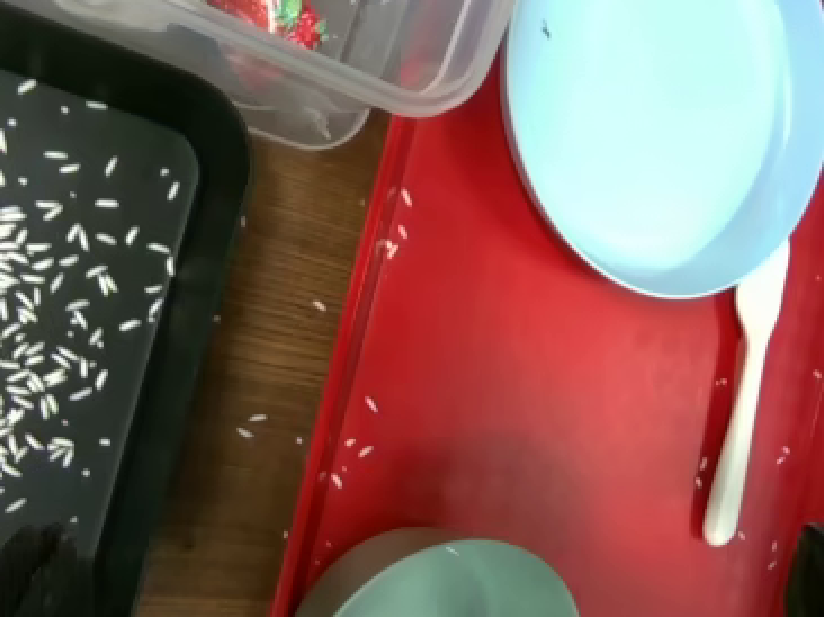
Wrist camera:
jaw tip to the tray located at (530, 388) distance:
9 inches
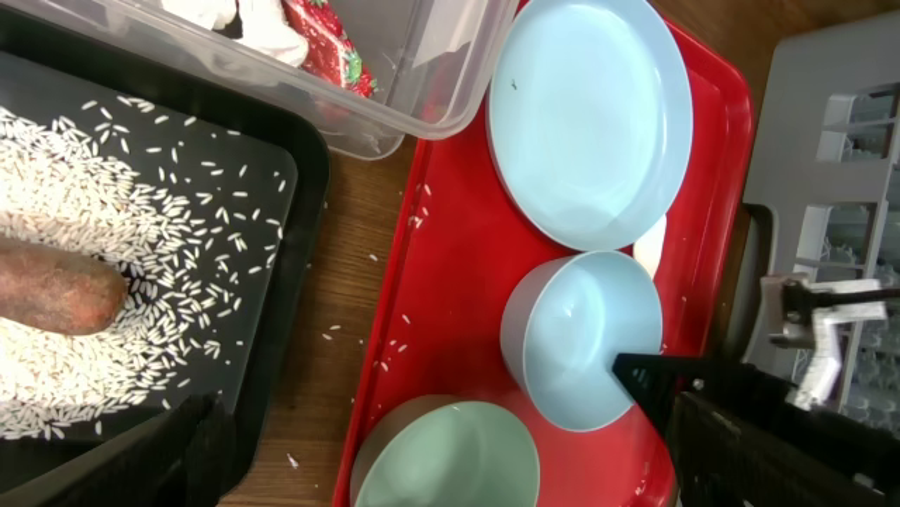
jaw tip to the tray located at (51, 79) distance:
9 inches
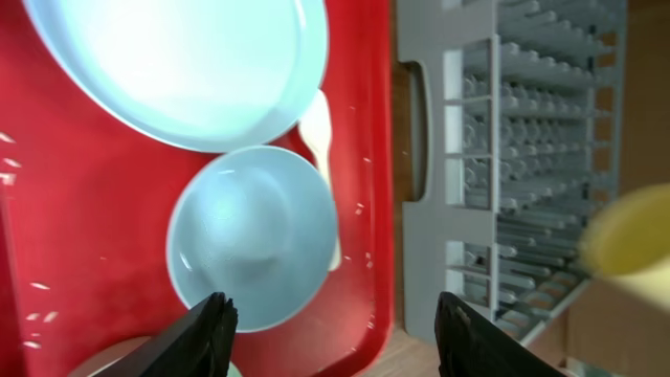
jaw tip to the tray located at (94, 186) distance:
7 inches
